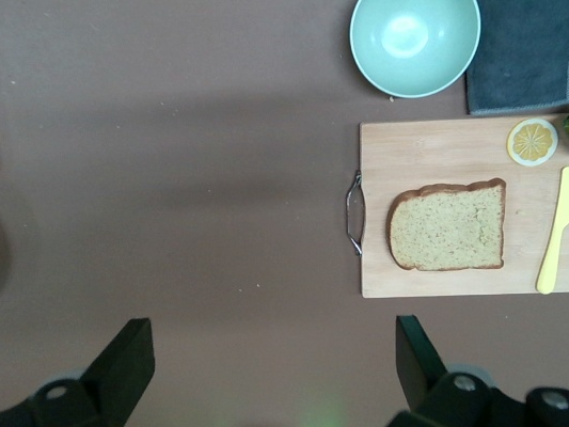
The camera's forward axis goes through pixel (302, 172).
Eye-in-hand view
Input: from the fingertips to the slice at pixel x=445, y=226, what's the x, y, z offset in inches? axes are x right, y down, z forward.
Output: (7.4, 0.3, 13.6)
